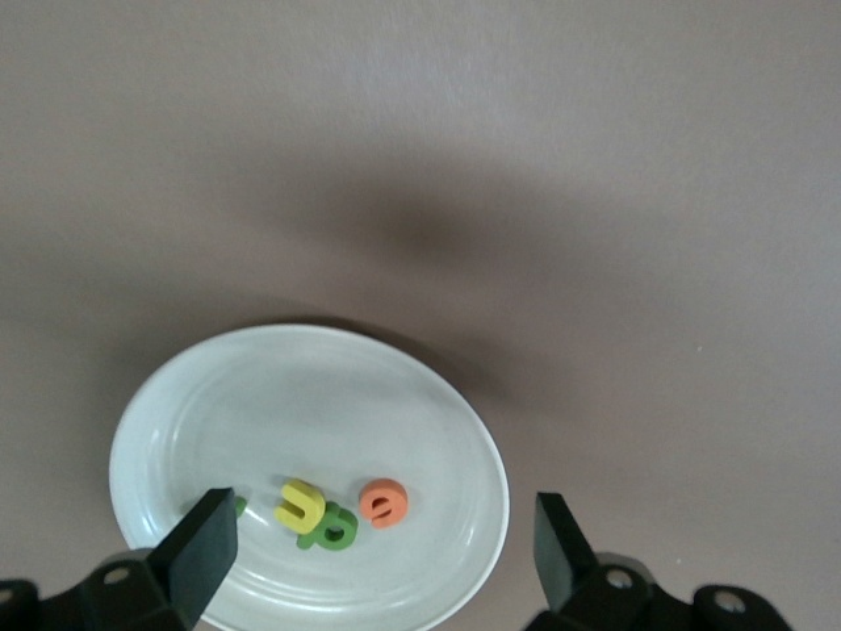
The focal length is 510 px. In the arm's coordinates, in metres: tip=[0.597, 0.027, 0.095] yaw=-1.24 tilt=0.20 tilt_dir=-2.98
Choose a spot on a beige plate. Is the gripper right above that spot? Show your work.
Beige plate: at (435, 435)
Spot straight below the gripper: (405, 384)
Error right in the picture ≈ 0.015 m
Error up in the picture ≈ -0.031 m
Picture right, in the arm's axes = (cos(yaw), sin(yaw)) = (cos(-1.24), sin(-1.24)) = (0.325, -0.946)
Picture up, in the arm's axes = (-sin(yaw), cos(yaw)) = (0.946, 0.325)
Move = error right × picture right + error up × picture up = 0.015 × (0.325, -0.946) + (-0.031) × (0.946, 0.325) = (-0.024, -0.024) m
Goal = tip + move = (0.597, 0.027) + (-0.024, -0.024) = (0.573, 0.003) m
Distance to move = √((-0.024)² + (-0.024)²) = 0.034 m
Lined up (within 0.02 m)? 0.034 ≥ 0.02, so no
